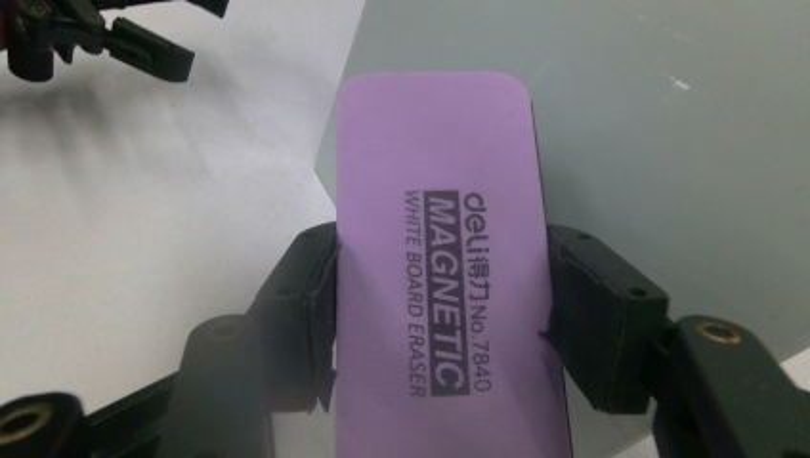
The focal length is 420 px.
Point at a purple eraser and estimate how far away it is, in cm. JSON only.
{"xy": [451, 369], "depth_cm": 7.7}
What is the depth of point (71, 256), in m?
0.223
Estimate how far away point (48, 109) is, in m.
0.299
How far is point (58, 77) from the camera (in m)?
0.325
